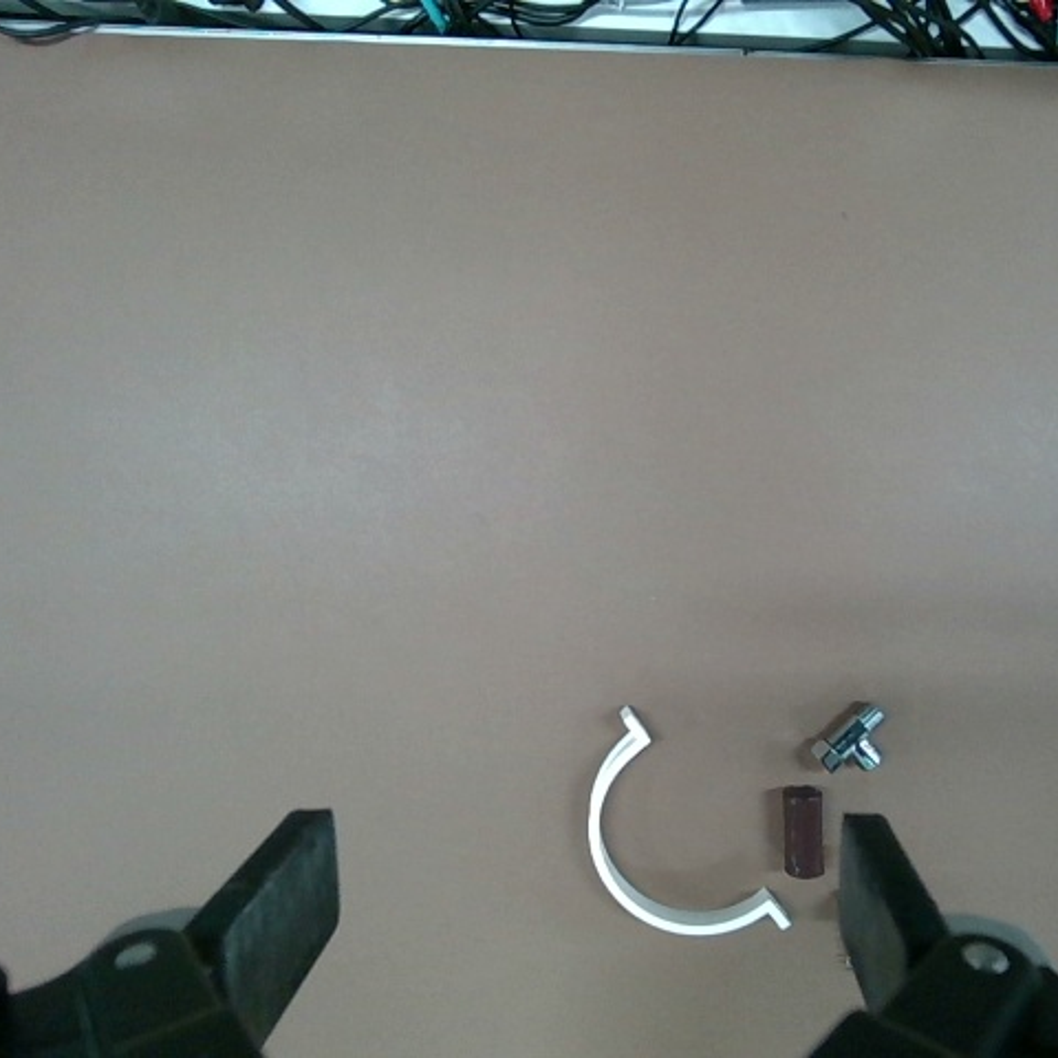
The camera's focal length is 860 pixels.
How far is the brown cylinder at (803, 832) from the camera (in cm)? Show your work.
Real size ≈ 6.6 cm
Edges: (801, 787), (805, 877)
Apparent size = sqrt((805 - 801)^2 + (877 - 787)^2) = 90 px
Distance from the camera = focal length * real size / apparent size = 860 * 6.6 / 90 = 63.1 cm
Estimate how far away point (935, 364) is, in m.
0.64
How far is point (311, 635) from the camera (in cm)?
63.0
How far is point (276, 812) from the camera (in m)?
0.63
